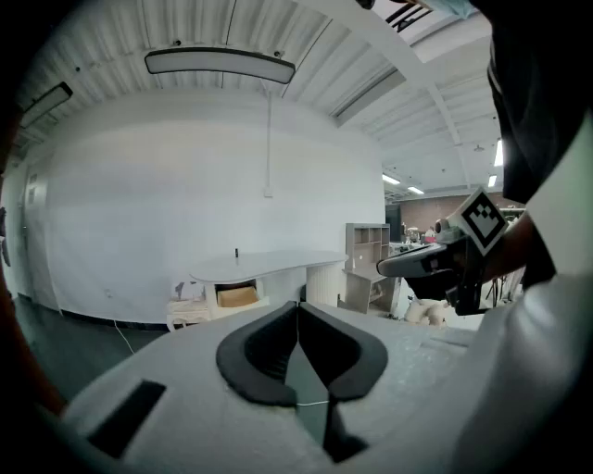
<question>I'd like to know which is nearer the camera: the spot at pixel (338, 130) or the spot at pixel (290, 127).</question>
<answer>spot at pixel (290, 127)</answer>
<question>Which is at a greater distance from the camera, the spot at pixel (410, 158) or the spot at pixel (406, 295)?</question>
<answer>spot at pixel (410, 158)</answer>
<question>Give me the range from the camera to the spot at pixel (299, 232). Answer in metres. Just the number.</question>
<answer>1.47</answer>
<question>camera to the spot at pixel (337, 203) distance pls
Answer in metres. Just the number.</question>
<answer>1.67</answer>
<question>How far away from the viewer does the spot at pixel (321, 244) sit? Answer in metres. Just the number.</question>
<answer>1.60</answer>
